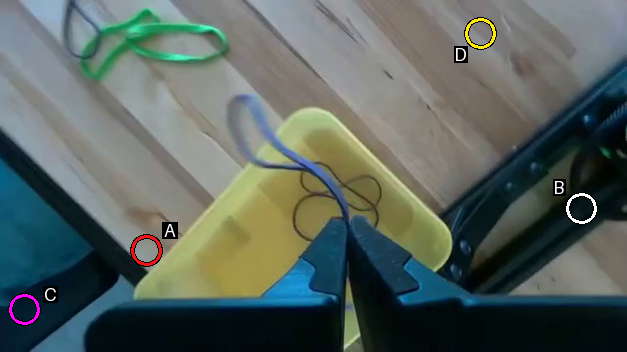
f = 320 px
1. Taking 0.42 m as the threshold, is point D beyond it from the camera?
No.
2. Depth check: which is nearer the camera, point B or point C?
Point B.
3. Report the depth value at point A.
~0.279 m.
